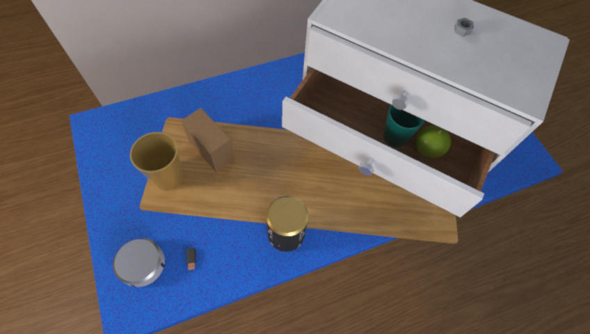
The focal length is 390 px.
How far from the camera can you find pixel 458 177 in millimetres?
724

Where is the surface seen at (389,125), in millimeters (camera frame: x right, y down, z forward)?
(171, -75, 701)

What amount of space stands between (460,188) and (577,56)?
6.405 ft

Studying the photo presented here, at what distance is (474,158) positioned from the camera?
74.4 centimetres

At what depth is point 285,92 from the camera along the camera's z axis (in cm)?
93.2

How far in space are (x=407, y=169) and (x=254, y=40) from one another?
2.704 ft

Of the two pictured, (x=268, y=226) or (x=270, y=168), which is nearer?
(x=268, y=226)

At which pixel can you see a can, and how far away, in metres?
(138, 262), 0.699 metres

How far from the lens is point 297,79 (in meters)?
0.953

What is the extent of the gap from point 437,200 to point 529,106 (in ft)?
0.686

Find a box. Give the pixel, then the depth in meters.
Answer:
[209,140], 0.763 meters

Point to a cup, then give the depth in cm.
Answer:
[397,132], 69.5 cm

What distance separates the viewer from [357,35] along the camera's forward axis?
0.625m

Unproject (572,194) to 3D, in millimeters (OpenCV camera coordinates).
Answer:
(1188, 117, 1653)

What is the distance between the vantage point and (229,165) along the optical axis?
0.834 meters

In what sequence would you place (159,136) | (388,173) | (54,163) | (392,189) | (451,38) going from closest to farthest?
(451,38)
(388,173)
(159,136)
(392,189)
(54,163)

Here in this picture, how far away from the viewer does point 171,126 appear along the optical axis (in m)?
0.872

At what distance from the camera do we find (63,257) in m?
1.447

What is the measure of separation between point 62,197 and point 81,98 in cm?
49.3

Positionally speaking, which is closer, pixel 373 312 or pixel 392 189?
pixel 392 189
